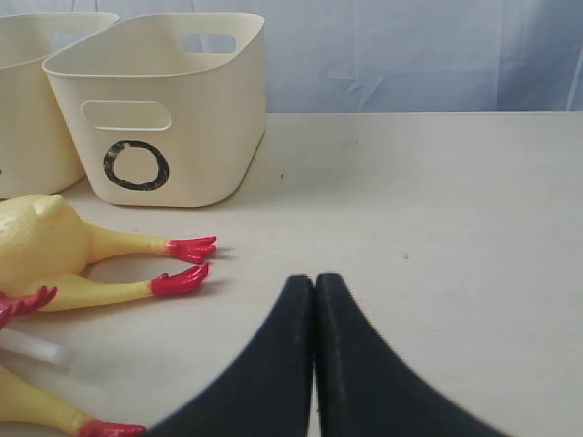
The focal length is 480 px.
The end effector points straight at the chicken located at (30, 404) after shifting 16 centimetres left and 15 centimetres down.
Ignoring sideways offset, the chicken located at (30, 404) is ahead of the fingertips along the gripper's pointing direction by 12 centimetres.
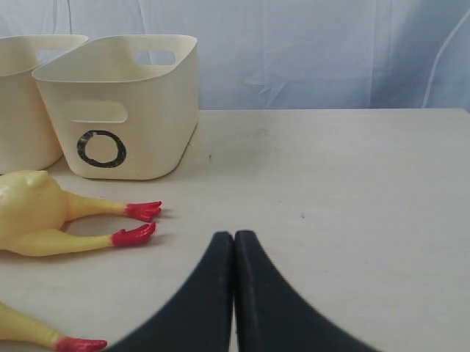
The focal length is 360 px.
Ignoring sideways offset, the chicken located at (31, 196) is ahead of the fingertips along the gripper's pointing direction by 23 centimetres.
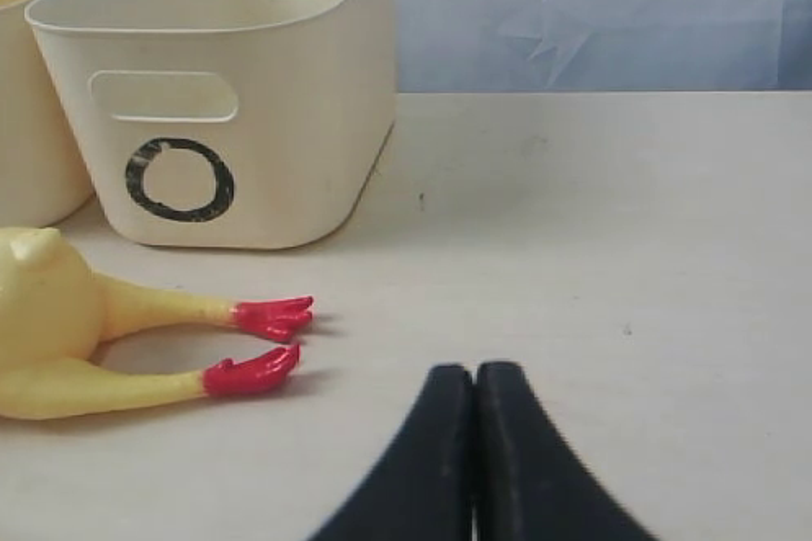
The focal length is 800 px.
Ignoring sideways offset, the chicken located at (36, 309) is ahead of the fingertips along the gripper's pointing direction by 23 centimetres.
